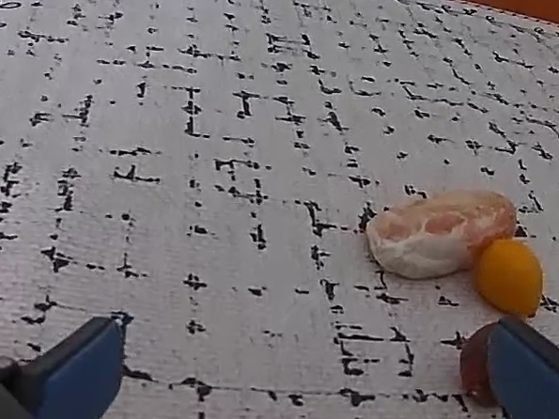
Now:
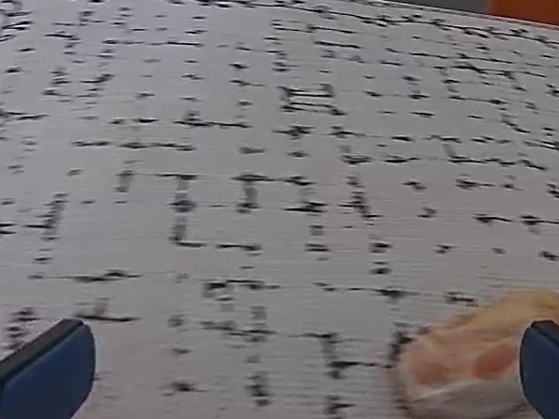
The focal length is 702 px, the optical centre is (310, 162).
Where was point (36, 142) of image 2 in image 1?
[61, 59]
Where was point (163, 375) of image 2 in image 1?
[183, 222]
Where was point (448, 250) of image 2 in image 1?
[405, 157]
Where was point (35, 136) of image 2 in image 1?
[60, 55]
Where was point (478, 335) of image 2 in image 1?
[429, 209]
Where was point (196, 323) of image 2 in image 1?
[207, 189]
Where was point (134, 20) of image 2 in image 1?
out of view
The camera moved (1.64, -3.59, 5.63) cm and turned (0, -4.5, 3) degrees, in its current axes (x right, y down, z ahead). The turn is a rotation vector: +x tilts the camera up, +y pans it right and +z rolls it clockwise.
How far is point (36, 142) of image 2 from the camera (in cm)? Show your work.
In image 1: (61, 59)
Lens distortion: too large to triangulate
Depth by eye ≈ 26.7 cm
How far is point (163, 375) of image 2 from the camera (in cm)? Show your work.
In image 1: (183, 222)
Lens distortion: too large to triangulate
Depth by eye ≈ 18.1 cm
